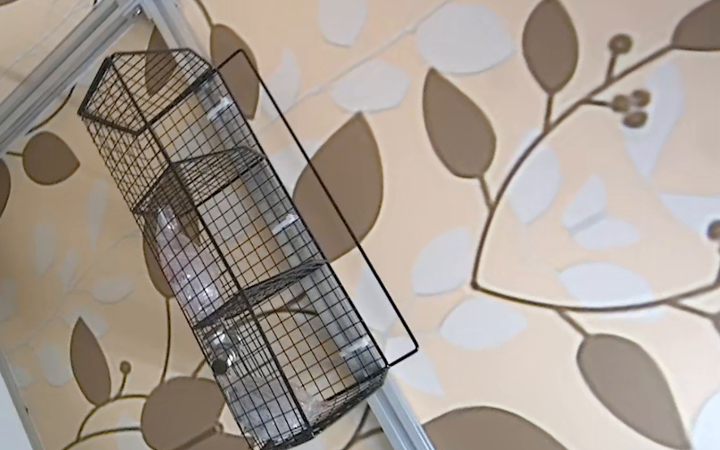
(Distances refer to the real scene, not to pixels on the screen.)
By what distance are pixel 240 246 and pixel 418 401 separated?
0.23 metres

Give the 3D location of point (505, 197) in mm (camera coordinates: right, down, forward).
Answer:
(126, -23, 580)

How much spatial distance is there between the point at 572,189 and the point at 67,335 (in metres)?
0.59

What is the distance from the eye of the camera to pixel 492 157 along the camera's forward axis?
1.912 ft

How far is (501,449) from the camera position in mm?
570

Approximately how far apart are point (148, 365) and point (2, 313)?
24.7 cm

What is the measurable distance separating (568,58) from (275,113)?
27.6cm

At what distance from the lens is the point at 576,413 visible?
0.56 metres

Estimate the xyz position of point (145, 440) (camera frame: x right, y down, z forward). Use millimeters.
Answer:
(-264, 254, 629)

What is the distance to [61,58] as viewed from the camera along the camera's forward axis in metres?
0.62

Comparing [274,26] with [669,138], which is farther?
[274,26]

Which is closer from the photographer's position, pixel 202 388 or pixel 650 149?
pixel 650 149

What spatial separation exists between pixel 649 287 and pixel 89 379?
1.985ft

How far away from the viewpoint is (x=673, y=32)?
1.867ft

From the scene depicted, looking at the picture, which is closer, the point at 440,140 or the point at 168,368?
the point at 440,140

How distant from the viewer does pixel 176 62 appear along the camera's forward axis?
61.1cm

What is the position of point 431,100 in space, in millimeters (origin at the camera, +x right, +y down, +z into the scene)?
(63, -116, 592)

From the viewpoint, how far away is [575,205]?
57.3 cm

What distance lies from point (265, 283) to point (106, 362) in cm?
25.6

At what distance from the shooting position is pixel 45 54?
2.036ft

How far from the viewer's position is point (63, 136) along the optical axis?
0.66 meters
